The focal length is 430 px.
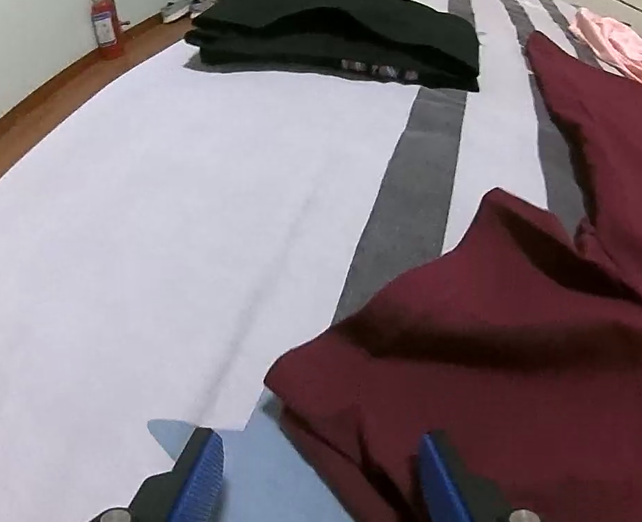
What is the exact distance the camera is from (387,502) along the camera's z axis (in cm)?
12.6

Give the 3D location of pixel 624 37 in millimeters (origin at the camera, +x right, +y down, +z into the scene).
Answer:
(540, -432, 556)

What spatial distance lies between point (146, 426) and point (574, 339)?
0.173 m

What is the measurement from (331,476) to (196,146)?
22.4 cm

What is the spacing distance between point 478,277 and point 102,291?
175mm

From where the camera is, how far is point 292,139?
278mm

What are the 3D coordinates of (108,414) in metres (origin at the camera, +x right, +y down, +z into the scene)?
(-0.087, 0.060, 0.150)

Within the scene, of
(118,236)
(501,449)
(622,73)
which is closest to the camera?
(501,449)

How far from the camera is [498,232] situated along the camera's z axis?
0.644 ft

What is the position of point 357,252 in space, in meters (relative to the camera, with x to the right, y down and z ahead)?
(0.018, -0.004, 0.210)

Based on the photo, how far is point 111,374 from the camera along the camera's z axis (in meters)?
0.163

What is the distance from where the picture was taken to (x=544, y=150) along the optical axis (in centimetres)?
28.5

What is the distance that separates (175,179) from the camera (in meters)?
0.250

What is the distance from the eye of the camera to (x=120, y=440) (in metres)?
0.143

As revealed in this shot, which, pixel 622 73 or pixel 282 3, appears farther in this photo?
pixel 622 73

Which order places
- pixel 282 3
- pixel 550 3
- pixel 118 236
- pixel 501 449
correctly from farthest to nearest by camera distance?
pixel 550 3 > pixel 282 3 > pixel 118 236 > pixel 501 449

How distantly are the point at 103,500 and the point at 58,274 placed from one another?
126 mm

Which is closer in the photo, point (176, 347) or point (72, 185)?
point (176, 347)

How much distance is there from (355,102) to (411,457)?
0.265 metres

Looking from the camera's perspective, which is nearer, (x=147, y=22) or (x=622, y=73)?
(x=622, y=73)

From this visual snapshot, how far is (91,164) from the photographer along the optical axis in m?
0.266

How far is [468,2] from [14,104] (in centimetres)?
157.5

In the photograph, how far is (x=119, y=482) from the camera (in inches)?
5.19
